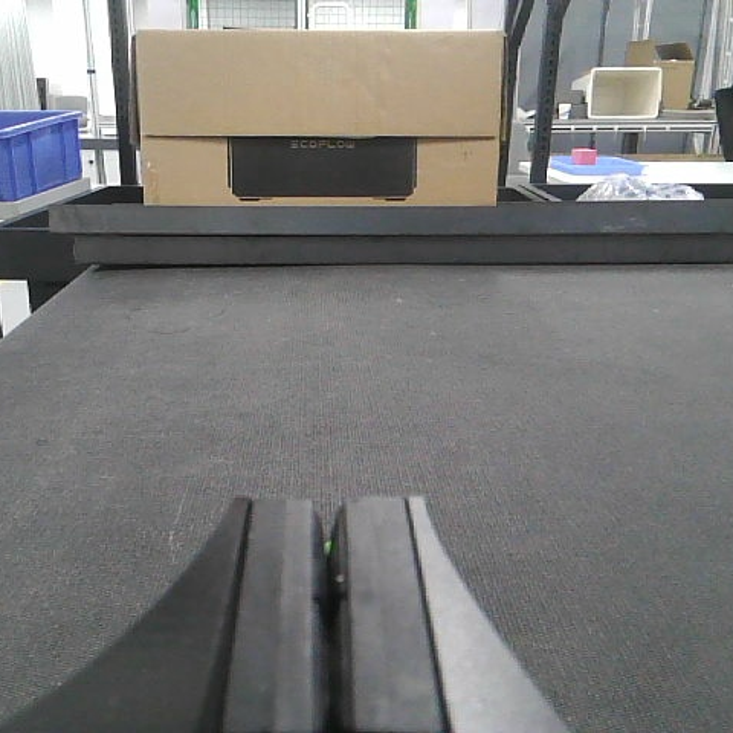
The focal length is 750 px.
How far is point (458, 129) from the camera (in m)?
0.943
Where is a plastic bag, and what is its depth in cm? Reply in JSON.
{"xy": [622, 187], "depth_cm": 169.4}
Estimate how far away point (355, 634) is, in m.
0.082
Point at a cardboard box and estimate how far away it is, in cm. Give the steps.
Position in the image: (255, 118)
Edge pixels: (138, 117), (500, 117)
Size in pixels = 500 - 138 = 362 px
Actual size: about 45.7 cm
Depth = focal length * actual size / size in pixels = 750 * 45.7 / 362 = 94.7 cm
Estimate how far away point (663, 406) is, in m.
0.558
